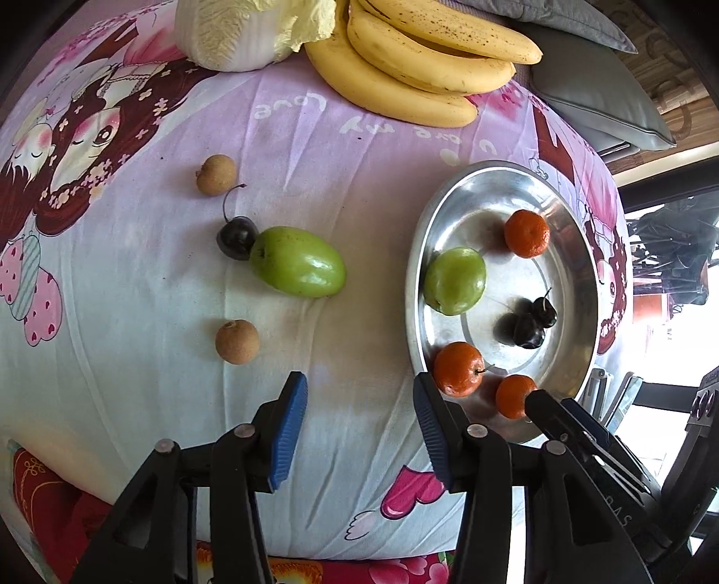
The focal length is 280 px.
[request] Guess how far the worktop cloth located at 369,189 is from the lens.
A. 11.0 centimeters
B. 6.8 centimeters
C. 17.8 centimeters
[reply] C
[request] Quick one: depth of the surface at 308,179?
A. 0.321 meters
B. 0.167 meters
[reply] B
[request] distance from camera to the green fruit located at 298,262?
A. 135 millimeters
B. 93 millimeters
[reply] A
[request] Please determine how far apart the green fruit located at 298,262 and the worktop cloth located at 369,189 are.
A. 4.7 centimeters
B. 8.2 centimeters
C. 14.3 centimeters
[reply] B
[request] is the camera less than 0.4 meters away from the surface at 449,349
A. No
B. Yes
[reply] B
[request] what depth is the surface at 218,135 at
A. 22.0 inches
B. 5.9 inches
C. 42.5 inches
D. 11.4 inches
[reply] B
